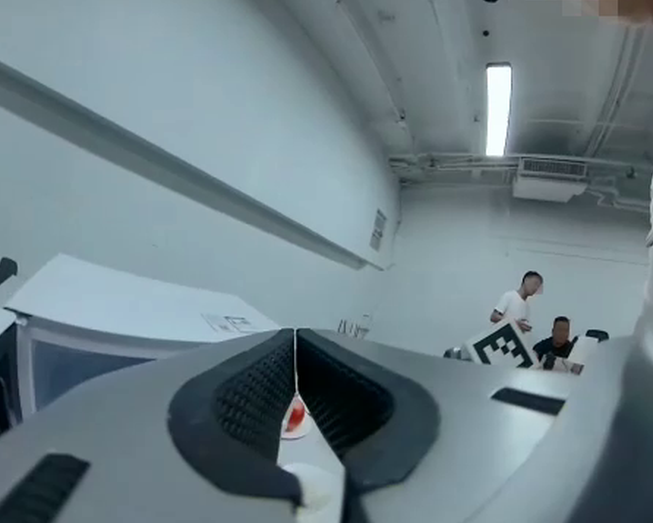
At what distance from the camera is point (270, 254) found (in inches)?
71.27

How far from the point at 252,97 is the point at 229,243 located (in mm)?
1044

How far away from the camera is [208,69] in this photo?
2.859 feet

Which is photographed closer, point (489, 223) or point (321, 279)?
point (321, 279)

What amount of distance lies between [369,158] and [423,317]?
2.42 m

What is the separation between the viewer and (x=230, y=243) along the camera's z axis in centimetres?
148.3

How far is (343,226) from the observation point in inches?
92.86

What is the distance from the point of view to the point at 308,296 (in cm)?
235.1

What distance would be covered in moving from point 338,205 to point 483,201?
2.55m

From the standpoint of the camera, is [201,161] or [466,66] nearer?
[201,161]

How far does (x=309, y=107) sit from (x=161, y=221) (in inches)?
58.62

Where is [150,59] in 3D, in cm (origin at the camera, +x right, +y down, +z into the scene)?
(-87.2, -100.1, 60.7)

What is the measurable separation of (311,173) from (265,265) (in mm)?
879

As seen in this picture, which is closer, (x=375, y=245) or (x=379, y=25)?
(x=379, y=25)

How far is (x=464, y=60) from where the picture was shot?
1.46m

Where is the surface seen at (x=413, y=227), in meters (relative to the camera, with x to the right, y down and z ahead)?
(1.458, -0.529, 3.600)

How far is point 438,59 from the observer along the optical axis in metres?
1.53

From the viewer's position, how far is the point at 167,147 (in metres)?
0.85

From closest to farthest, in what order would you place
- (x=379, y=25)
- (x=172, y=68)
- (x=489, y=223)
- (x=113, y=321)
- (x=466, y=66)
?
(x=113, y=321)
(x=172, y=68)
(x=379, y=25)
(x=466, y=66)
(x=489, y=223)

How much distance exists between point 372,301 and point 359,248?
3.915 feet

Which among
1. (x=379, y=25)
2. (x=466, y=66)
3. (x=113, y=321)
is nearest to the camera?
(x=113, y=321)

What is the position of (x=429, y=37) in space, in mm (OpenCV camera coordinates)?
(1032, -1937, 1321)

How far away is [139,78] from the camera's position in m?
0.61
